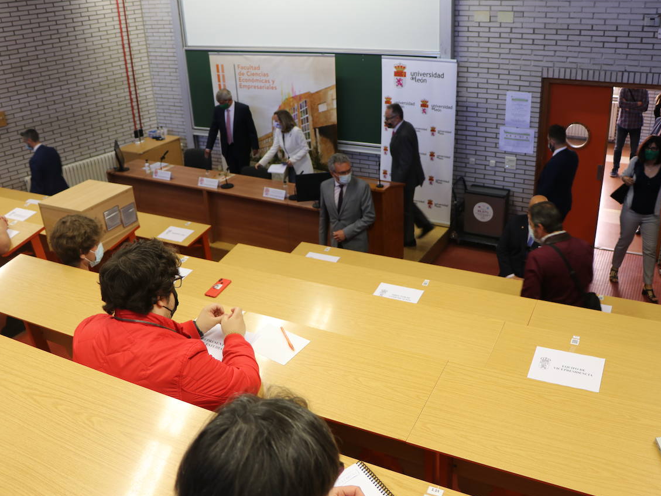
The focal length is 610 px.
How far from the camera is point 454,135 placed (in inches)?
296

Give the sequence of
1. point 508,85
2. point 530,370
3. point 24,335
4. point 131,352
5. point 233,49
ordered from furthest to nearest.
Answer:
point 233,49
point 508,85
point 24,335
point 530,370
point 131,352

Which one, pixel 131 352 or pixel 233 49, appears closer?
pixel 131 352

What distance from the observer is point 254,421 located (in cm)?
127

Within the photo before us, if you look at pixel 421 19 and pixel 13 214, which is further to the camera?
pixel 421 19

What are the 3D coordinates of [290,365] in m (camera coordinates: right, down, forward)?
(-0.18, 0.52, 2.72)

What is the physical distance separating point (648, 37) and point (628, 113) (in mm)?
4330

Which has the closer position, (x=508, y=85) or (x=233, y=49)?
(x=508, y=85)

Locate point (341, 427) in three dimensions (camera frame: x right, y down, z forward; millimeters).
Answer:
(49, 822, 2827)

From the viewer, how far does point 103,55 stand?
9.50 meters

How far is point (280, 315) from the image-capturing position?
3515 mm

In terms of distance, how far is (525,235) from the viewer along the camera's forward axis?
17.1 feet

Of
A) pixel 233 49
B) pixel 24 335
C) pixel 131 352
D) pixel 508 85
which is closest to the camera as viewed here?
pixel 131 352

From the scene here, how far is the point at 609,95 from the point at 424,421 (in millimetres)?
5837

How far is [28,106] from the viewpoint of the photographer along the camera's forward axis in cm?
864

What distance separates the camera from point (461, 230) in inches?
316

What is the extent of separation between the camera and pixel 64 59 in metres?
8.98

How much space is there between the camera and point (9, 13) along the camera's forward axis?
26.8 ft

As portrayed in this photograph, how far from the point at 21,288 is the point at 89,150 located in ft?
21.1

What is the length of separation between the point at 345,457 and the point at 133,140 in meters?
9.10

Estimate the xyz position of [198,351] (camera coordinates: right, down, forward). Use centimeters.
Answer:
(-50, 40, 236)

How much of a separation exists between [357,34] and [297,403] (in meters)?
7.37

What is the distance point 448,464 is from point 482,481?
434 millimetres
